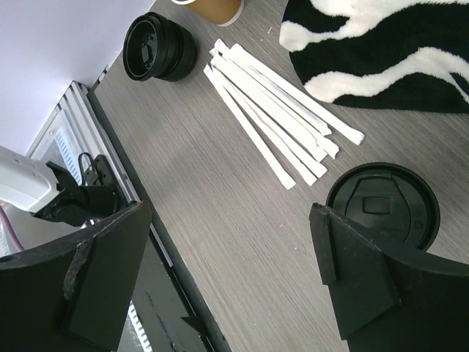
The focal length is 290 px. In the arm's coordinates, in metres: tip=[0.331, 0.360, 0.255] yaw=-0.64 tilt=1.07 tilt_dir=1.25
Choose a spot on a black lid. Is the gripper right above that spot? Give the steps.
Black lid: pixel (383, 196)
Spot straight below the gripper: (328, 209)
Error right in the image: about 0.067 m
Error up in the image: about 0.012 m
Image right, in the arm's axes = (cos(yaw), sin(yaw)) = (cos(-0.64), sin(-0.64)) = (0.802, -0.597)
Image up, in the arm's axes = (-sin(yaw), cos(yaw)) = (0.597, 0.802)
Move = error right * image right + error up * image up = 0.067 * (0.802, -0.597) + 0.012 * (0.597, 0.802) = (0.061, -0.030) m
Goal = tip + move = (0.331, 0.360) + (0.061, -0.030) = (0.392, 0.330) m
Distance to move = sqrt(0.061^2 + (-0.030)^2) = 0.068 m
Lined up (within 0.02 m)? 0.068 >= 0.02, so no
